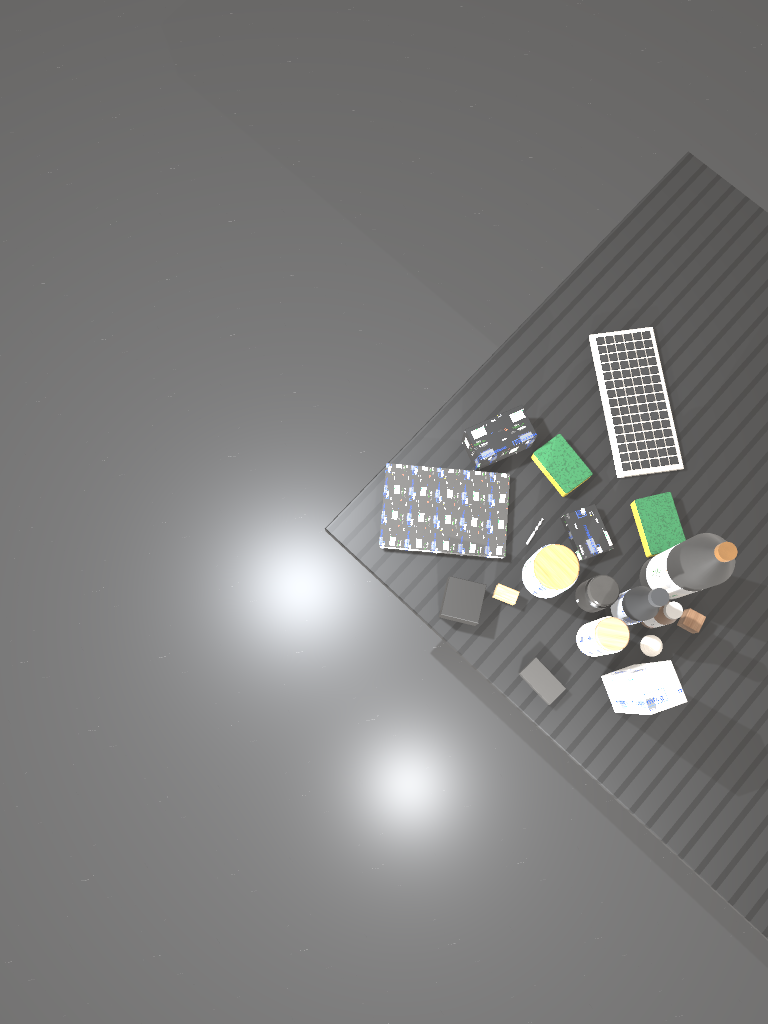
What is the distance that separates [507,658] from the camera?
158.2cm

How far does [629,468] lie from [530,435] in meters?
0.216

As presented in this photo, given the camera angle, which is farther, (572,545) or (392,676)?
(392,676)

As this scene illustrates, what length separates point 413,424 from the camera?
2623 mm

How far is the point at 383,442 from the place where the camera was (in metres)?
2.610

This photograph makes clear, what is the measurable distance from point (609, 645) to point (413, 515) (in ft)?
1.422

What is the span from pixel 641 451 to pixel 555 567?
1.097 ft

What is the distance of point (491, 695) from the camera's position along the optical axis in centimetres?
244.7

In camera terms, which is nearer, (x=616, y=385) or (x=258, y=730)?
(x=616, y=385)

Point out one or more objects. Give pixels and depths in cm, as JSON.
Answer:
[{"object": "sponge", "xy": [561, 465], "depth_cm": 162.7}]

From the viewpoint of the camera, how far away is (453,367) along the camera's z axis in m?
2.663

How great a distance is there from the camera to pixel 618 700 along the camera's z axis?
1511 mm

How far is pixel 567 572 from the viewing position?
1.493 m

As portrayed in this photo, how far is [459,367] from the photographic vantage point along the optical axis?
266.3cm

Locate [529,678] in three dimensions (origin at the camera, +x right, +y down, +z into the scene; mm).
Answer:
(269, 307, 1553)

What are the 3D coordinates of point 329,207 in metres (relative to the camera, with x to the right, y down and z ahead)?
(-0.180, -1.007, 2.782)

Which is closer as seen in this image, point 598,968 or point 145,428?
point 598,968

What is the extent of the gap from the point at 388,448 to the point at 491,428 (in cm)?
102.6
